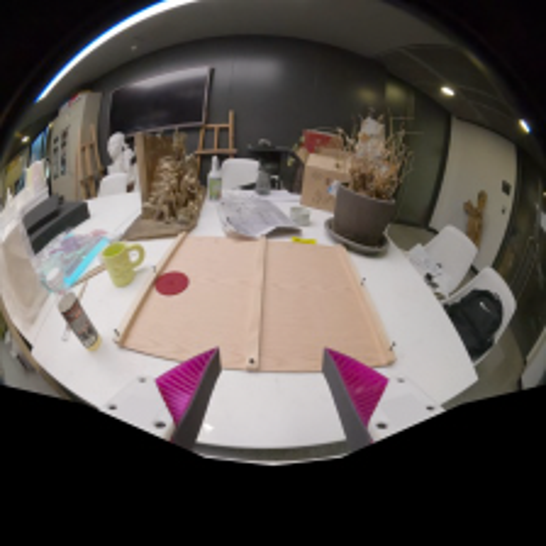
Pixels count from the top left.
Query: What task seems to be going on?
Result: handling items on a tabletop with a gripper
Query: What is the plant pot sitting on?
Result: The plant pot is sitting on a dark saucer on the table.
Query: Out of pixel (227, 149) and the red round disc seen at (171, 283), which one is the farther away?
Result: Pixel (227, 149).
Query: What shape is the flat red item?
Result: round
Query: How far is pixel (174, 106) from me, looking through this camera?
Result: 172.6 centimeters.
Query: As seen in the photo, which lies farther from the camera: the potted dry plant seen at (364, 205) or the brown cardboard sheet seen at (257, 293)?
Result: The potted dry plant.
